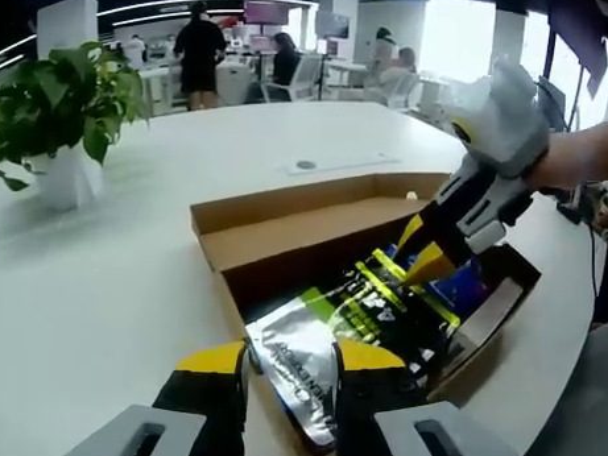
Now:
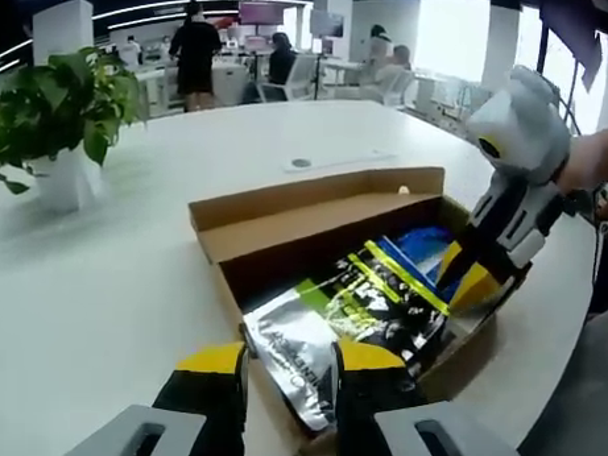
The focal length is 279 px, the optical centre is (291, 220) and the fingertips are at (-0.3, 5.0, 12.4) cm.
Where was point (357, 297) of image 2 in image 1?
[364, 307]
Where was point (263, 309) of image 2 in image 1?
[266, 318]
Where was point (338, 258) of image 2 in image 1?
[345, 267]
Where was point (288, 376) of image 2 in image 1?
[292, 389]
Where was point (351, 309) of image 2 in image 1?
[358, 319]
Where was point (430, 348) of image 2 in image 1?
[437, 360]
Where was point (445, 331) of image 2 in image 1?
[452, 343]
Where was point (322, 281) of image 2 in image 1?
[329, 290]
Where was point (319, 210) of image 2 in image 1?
[326, 214]
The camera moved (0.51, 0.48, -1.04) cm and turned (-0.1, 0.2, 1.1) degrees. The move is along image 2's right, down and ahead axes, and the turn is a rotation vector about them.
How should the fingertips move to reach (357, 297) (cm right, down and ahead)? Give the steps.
Match in image 1: (364, 307)
Lens distortion: small
Corrected for the turn = (364, 307) rotated by (0.1, -0.2, -1.1) degrees = (365, 305)
Shift in x = 365 − 357 = 8 px, too small to triangulate
Estimated depth ≈ 24.0 cm
Right of the camera ≈ 6.0 cm
Down from the camera ≈ 6.9 cm
Offset = (right, down, depth) − fingertips = (6.0, 6.9, 24.0) − (-0.3, 5.0, 12.4) = (6.3, 1.9, 11.6) cm
Between the fingers? no
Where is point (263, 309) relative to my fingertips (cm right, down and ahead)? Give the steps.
Match in image 1: (266, 318)
Lens distortion: small
Corrected for the turn = (266, 318) rotated by (0.1, -0.2, -1.1) degrees = (267, 318)
Shift in y = 318 − 309 = 9 px, too small to triangulate
Estimated depth ≈ 24.0 cm
Right of the camera ≈ -2.5 cm
Down from the camera ≈ 7.9 cm
Offset = (right, down, depth) − fingertips = (-2.5, 7.9, 24.0) − (-0.3, 5.0, 12.4) = (-2.2, 2.9, 11.6) cm
Between the fingers? no
